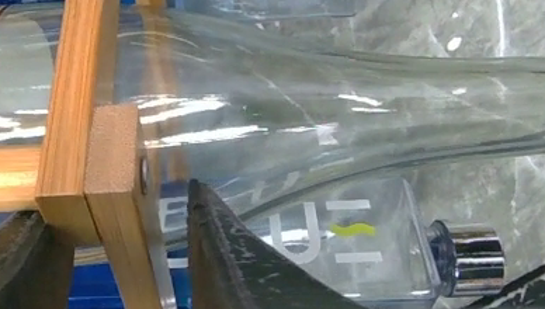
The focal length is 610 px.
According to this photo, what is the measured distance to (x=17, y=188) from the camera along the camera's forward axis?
10.5 centimetres

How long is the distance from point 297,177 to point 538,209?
0.224 m

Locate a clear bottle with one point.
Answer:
(406,104)

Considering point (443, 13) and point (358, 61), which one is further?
point (443, 13)

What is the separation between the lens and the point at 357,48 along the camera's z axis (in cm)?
34.6

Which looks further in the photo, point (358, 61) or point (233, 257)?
point (358, 61)

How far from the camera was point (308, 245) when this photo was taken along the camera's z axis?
26.0cm

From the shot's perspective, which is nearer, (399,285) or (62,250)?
(62,250)

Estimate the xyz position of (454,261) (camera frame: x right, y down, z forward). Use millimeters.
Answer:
(75, 45, 279)

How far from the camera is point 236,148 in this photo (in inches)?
7.32

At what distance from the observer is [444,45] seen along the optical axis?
1.151ft

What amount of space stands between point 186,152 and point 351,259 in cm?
10.7

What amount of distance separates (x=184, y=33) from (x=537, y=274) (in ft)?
0.919

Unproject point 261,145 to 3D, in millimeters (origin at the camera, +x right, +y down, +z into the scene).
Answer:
(-4, -3, 187)

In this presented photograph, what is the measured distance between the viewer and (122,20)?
0.583ft

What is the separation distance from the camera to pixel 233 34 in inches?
7.38

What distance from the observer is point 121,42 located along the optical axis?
17.3 cm

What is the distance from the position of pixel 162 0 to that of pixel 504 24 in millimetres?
225
